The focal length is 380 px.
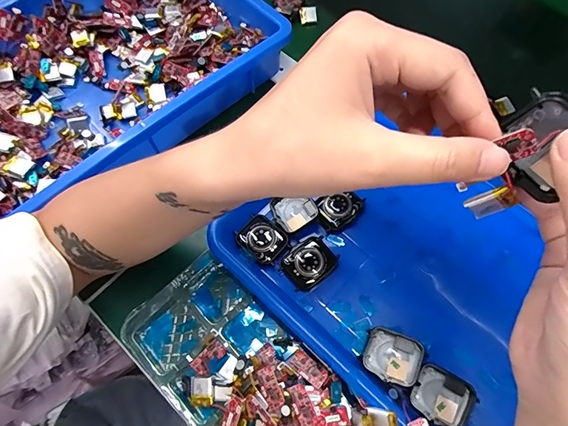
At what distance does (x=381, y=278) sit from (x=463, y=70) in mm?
215

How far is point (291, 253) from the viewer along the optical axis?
1.075 feet

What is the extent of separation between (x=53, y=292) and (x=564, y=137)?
30.2cm

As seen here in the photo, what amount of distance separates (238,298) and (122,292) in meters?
0.11

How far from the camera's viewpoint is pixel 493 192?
0.17 metres

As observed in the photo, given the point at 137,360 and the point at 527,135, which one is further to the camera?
the point at 137,360

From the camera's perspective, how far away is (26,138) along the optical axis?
412 millimetres

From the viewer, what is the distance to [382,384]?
0.28 m

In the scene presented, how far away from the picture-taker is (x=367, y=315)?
0.31 meters

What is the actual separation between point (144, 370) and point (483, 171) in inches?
11.44

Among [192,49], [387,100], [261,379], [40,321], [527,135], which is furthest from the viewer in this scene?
[192,49]

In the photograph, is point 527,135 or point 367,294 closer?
point 527,135

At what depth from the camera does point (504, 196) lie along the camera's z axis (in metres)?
0.17

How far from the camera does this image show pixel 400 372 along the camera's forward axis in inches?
11.33

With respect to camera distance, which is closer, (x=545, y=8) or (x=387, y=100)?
(x=387, y=100)

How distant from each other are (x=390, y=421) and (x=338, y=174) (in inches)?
7.89

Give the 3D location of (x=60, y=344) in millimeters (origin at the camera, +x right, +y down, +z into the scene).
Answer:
(-416, 246, 719)

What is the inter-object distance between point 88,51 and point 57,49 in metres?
0.03

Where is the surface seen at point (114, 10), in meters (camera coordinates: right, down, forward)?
(-0.205, -0.245, 0.464)

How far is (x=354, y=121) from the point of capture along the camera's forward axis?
0.458ft

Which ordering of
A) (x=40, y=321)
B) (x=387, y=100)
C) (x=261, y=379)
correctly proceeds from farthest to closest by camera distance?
(x=261, y=379) → (x=40, y=321) → (x=387, y=100)

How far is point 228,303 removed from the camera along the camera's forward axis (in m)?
0.34

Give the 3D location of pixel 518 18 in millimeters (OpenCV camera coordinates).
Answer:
(579, -479, 911)
